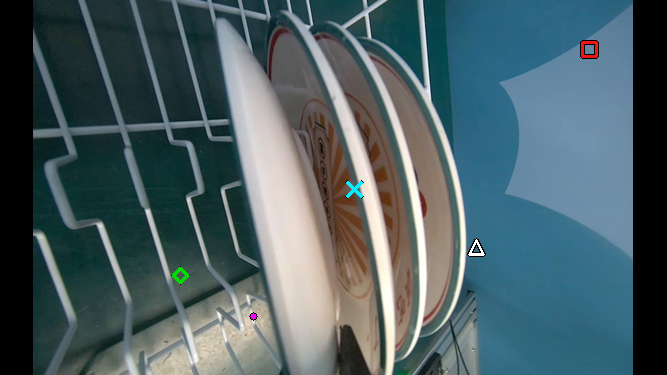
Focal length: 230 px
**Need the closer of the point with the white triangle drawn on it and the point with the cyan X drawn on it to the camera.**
the point with the cyan X drawn on it

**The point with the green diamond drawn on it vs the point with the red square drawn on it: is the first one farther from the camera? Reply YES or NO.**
NO

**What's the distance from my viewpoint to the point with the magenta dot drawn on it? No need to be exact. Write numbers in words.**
two hundred eighteen millimetres

